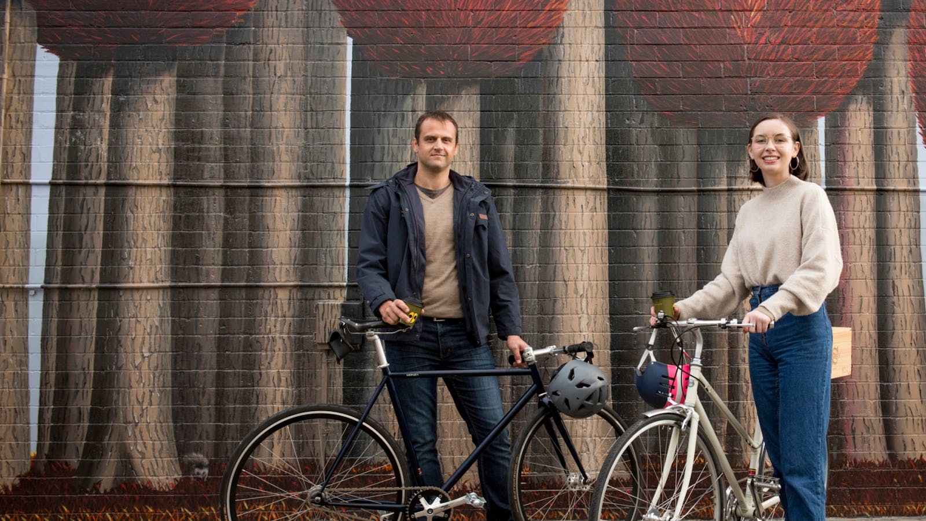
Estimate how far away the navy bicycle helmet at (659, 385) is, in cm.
315.6
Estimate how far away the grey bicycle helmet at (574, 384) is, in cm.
319.5
